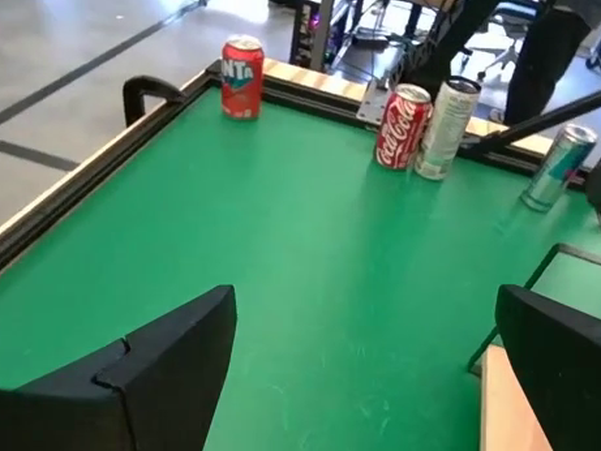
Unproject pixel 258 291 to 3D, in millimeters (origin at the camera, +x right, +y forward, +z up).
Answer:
(-45, 469, -73)

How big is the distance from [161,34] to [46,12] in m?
0.779

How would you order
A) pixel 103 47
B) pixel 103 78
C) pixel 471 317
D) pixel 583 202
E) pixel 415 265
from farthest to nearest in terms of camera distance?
pixel 103 47, pixel 103 78, pixel 583 202, pixel 415 265, pixel 471 317

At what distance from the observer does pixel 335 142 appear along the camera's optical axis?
71.8 cm

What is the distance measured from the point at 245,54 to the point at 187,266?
0.356 meters

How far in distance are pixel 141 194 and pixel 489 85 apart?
328.3 cm

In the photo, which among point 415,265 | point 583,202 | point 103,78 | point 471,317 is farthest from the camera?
point 103,78

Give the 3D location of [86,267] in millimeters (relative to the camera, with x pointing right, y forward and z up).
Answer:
(-227, 463, -45)

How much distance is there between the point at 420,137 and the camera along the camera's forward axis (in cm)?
64.4

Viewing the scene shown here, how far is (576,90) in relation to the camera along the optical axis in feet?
10.566

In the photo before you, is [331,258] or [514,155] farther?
[514,155]

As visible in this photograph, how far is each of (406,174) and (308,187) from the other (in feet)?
0.566

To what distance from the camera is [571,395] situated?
75mm

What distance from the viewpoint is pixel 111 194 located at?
1.810 feet

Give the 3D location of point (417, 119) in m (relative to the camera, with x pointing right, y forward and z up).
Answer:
(0.173, 0.613, 0.156)

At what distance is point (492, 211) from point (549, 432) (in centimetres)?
60.6

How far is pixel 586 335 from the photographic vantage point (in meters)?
0.072

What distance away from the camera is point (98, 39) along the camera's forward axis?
9.310 ft

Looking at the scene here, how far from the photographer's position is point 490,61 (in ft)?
10.987

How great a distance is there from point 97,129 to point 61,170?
341 mm

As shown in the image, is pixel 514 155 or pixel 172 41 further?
pixel 172 41

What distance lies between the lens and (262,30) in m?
3.374
